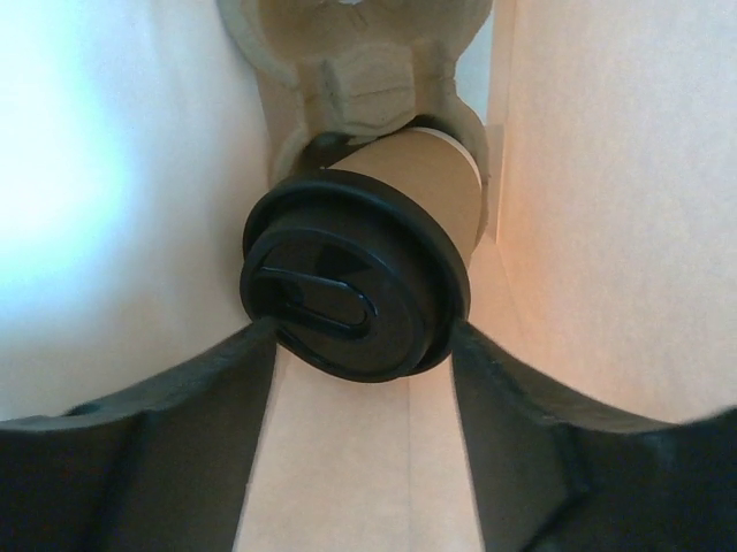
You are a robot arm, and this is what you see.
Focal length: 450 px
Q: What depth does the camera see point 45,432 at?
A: 5.0 centimetres
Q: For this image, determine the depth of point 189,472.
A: 8.5 centimetres
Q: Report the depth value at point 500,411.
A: 9.2 centimetres
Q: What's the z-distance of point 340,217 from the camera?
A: 14.2 centimetres
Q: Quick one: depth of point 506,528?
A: 8.8 centimetres
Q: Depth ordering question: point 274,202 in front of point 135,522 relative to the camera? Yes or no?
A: No
